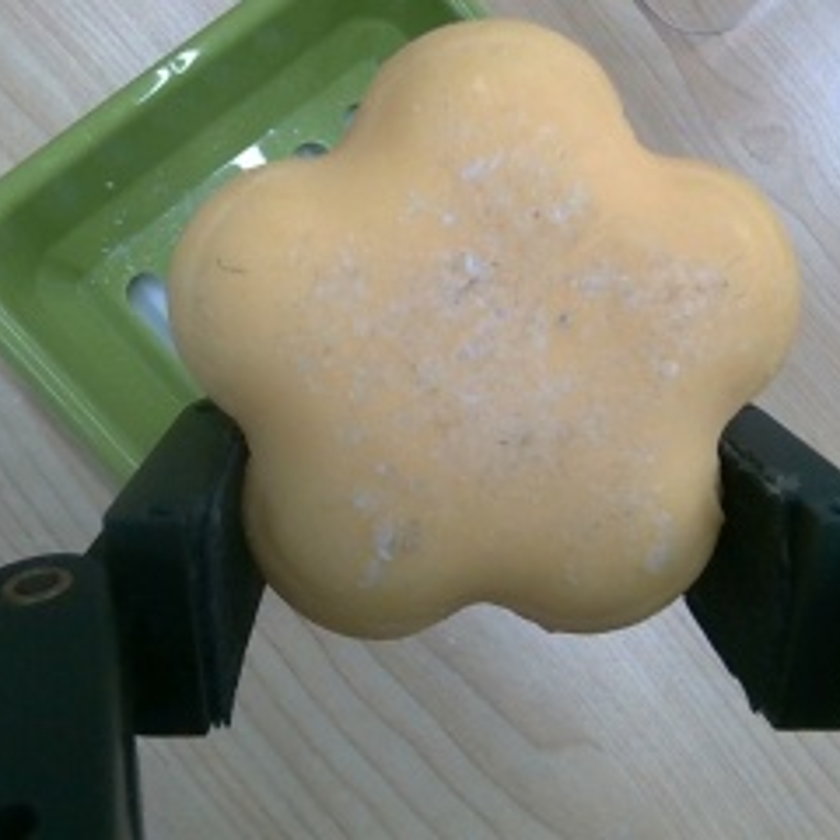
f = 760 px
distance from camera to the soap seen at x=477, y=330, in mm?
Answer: 74 millimetres
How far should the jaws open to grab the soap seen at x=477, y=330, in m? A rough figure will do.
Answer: 0.06 metres
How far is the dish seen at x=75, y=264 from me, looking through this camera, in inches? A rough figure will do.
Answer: 6 inches
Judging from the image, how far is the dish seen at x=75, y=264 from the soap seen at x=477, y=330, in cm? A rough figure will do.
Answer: 12 centimetres
